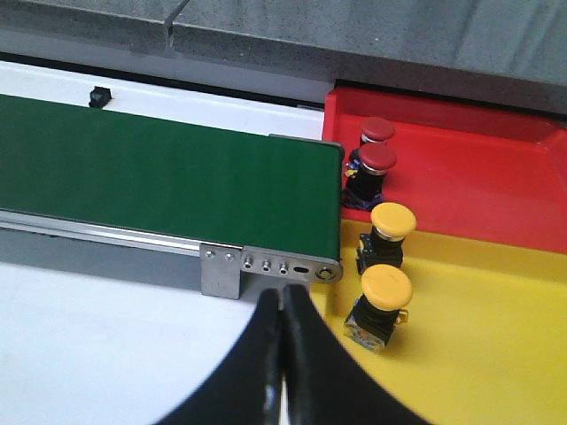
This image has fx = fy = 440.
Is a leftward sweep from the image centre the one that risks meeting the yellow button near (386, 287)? no
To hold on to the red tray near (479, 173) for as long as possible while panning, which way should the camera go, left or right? right
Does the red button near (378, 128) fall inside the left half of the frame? no
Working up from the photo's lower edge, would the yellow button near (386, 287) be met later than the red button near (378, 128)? no
